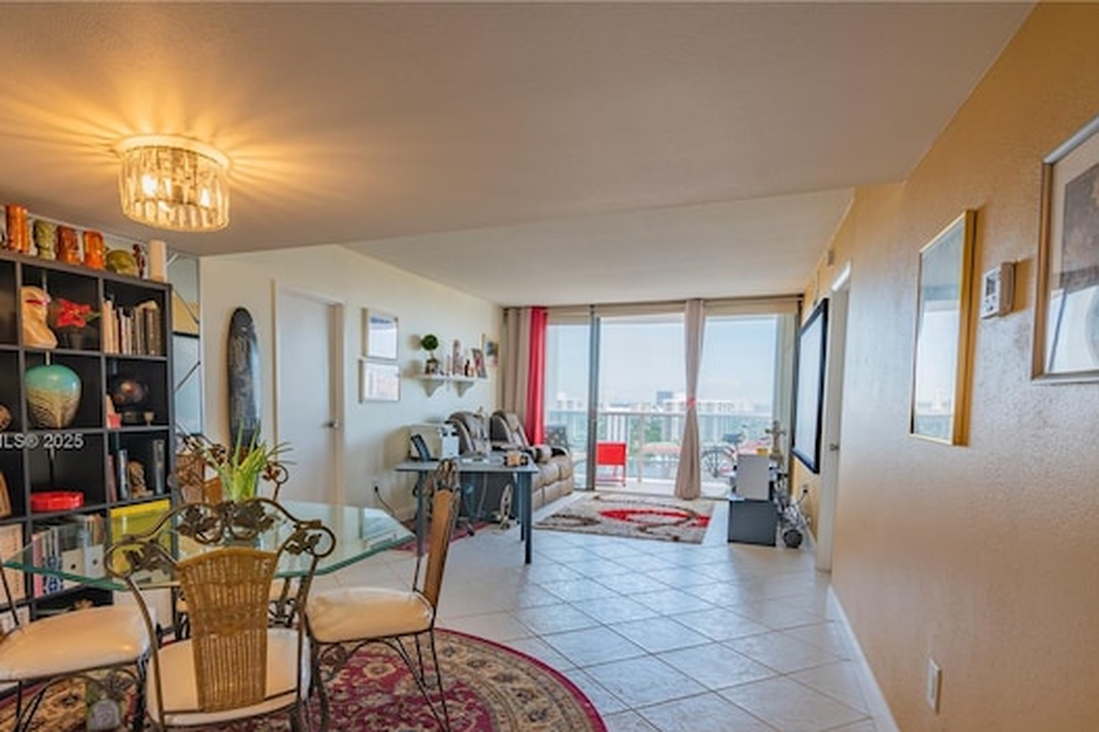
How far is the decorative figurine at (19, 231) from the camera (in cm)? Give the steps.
Endpoints: (17, 204), (18, 252)
True size: about 20.1 cm
Size in the image = sqrt((18 - 17)^2 + (252 - 204)^2) = 48 px
Focal length: about 620 px
Depth = focal length * true size / size in the image = 620 * 20.1 / 48 = 259.6 cm
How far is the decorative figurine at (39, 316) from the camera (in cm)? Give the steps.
Endpoints: (36, 286), (40, 348)
True size: about 27.2 cm
Size in the image = sqrt((40 - 36)^2 + (348 - 286)^2) = 62 px
Depth = focal length * true size / size in the image = 620 * 27.2 / 62 = 272.0 cm
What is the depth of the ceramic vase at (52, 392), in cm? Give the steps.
Endpoints: (52, 363), (52, 428)
True size: about 28.8 cm
Size in the image = 428 - 363 = 65 px
Depth = focal length * true size / size in the image = 620 * 28.8 / 65 = 274.7 cm
